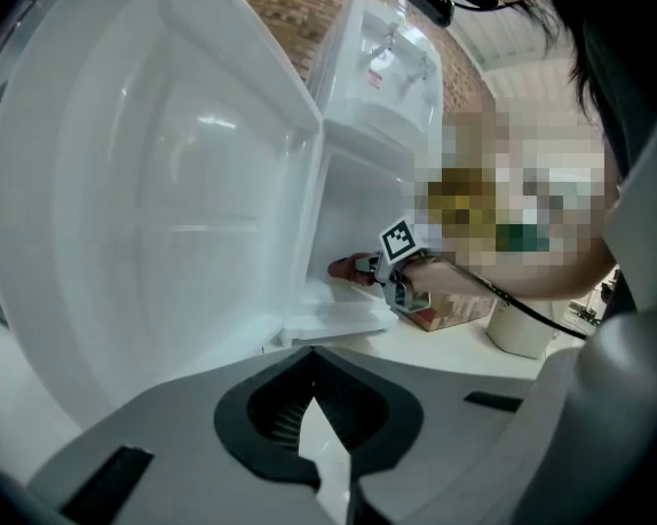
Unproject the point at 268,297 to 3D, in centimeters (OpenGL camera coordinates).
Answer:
(-9.6, -5.7, -26.4)

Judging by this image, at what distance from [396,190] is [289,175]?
0.282m

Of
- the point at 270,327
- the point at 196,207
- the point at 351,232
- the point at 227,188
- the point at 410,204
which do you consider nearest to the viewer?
the point at 196,207

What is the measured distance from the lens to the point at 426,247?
9.78 inches

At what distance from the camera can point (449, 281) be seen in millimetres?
247

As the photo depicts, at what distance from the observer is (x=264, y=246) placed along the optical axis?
0.233m

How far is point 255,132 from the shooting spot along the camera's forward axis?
6.12 inches

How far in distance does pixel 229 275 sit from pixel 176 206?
0.320 ft

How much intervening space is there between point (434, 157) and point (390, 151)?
11.7 cm

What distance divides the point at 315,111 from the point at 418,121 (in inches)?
11.23

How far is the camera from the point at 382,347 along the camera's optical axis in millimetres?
366

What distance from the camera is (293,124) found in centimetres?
19.0

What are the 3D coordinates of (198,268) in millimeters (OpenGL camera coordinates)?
(-123, -6, -139)

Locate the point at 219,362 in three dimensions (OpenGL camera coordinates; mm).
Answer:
(-118, -110, -153)

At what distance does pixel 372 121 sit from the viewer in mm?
233

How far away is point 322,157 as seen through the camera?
25.5 centimetres

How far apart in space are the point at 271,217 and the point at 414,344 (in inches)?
17.38

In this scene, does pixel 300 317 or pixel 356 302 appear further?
pixel 356 302

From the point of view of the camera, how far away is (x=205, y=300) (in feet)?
0.502

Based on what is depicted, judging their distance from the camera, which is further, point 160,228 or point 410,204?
point 410,204

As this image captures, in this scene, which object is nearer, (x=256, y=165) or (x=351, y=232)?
(x=256, y=165)

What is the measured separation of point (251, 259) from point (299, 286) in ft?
0.353

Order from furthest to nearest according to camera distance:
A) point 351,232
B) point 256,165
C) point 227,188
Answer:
point 351,232 > point 256,165 > point 227,188
